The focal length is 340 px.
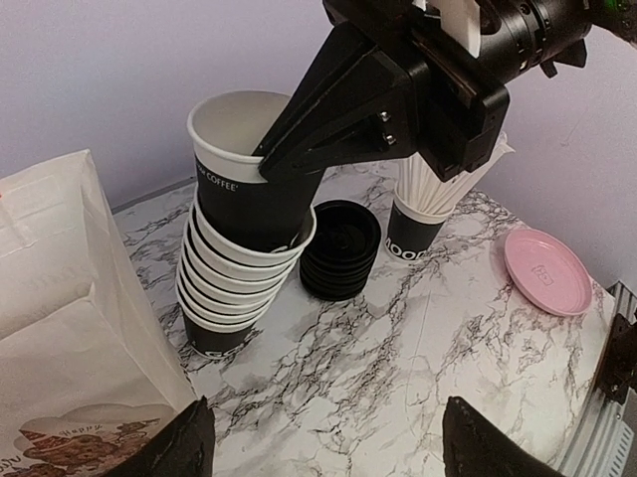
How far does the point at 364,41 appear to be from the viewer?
122mm

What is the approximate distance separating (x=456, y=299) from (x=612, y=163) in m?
0.45

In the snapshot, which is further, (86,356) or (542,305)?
(542,305)

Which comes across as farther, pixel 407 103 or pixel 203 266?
pixel 203 266

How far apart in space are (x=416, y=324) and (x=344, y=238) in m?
0.15

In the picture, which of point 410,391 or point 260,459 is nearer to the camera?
point 260,459

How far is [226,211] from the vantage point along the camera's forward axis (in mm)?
183

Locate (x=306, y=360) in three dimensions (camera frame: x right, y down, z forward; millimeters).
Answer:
(-21, 131, 369)

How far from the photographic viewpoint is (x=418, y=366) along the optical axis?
0.38m

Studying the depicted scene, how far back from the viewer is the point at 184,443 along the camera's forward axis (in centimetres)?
7.1

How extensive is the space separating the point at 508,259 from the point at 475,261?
0.185 feet

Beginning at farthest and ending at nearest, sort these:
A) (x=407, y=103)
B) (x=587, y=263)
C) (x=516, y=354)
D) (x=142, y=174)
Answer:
(x=587, y=263)
(x=142, y=174)
(x=516, y=354)
(x=407, y=103)

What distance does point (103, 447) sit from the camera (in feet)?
0.51

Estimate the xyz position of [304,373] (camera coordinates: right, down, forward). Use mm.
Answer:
(-23, 143, 358)

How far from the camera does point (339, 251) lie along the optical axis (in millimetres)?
374

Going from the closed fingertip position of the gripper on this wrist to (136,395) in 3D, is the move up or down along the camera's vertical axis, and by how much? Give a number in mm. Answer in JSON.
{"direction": "down", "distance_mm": 19}

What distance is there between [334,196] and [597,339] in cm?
53.5

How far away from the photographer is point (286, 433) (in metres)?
0.31

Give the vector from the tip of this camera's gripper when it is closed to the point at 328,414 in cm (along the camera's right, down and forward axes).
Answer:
(0.4, 12.7, 23.3)

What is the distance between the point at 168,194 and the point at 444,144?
0.51 metres

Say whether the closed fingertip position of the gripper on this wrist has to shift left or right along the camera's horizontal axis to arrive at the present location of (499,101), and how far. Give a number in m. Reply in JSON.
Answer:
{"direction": "right", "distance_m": 0.063}

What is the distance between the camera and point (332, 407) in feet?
1.09

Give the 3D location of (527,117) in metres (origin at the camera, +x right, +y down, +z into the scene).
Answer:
(0.433, -0.273, 0.594)

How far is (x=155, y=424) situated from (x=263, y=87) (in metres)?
0.58

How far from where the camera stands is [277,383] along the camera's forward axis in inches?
13.58

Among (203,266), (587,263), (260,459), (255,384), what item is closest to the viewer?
(203,266)

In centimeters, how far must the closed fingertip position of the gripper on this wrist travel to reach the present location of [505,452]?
5.3
